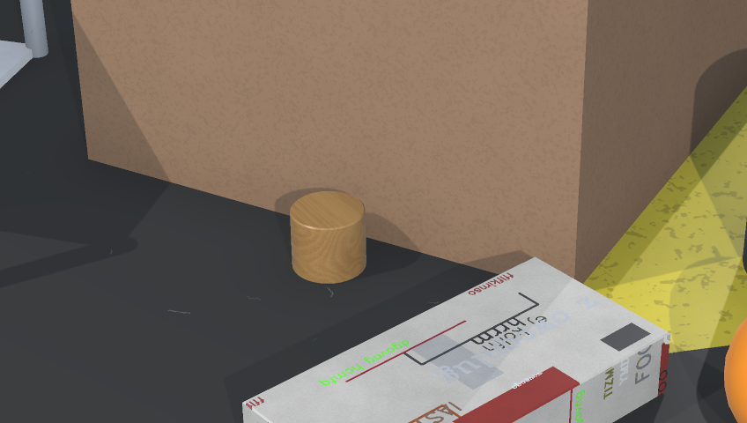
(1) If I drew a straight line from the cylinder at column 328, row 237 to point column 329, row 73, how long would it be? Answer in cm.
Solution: 8.4
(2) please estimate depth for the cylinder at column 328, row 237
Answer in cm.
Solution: 90.1
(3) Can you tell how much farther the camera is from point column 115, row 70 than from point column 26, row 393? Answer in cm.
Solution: 14.8
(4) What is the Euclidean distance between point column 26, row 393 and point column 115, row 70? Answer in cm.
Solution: 21.9
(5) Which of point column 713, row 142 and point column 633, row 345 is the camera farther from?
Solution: point column 713, row 142
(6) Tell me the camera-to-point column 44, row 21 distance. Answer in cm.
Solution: 114.0
